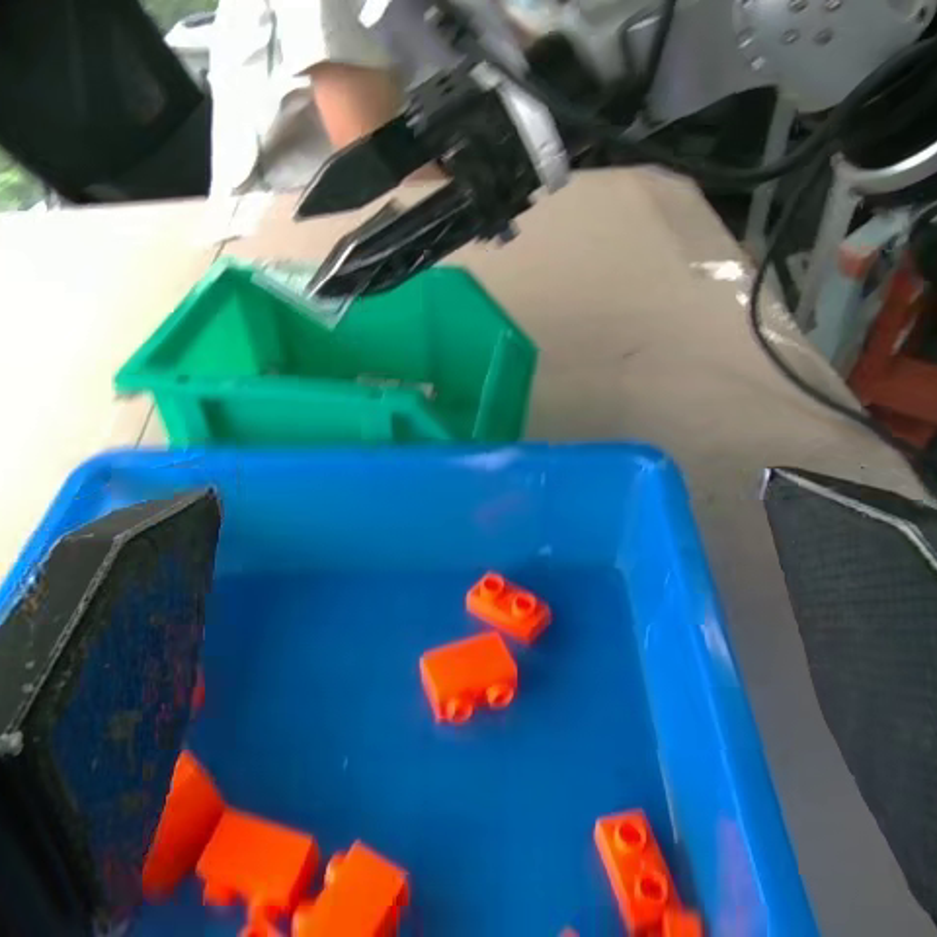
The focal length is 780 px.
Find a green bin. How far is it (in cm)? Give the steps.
Pixel: (426, 362)
Opposite edges: (135, 354), (533, 348)
Span in the image = sqrt((533 - 135)^2 + (354 - 348)^2) = 398 px
True span: about 18.9 cm
Depth = focal length * true span / span in the image = 780 * 18.9 / 398 = 37.0 cm
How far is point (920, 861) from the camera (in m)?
0.069
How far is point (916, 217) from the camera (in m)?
0.319
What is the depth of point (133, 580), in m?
0.073
